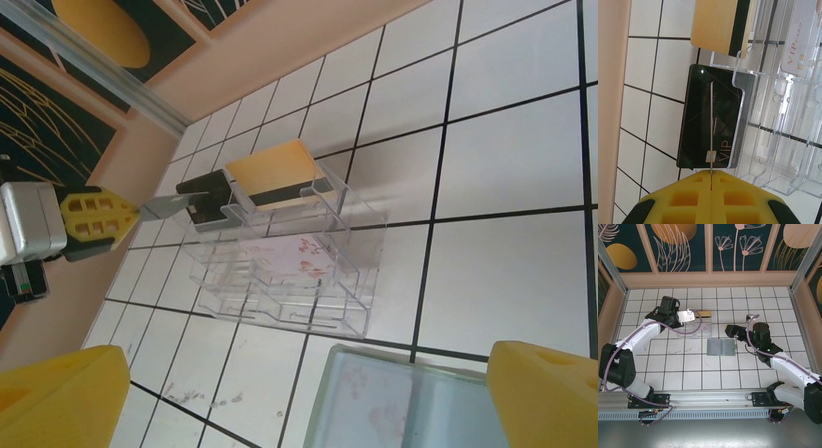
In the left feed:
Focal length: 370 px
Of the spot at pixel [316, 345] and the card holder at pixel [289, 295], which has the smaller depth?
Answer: the spot at pixel [316, 345]
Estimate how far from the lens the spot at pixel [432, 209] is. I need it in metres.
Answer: about 0.298 m
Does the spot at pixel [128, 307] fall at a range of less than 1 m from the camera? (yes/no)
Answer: yes
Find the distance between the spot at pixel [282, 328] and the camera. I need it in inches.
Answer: about 13.6 in
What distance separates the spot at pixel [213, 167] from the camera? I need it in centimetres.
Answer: about 61.9 cm
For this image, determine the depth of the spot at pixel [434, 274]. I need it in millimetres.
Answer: about 271 mm
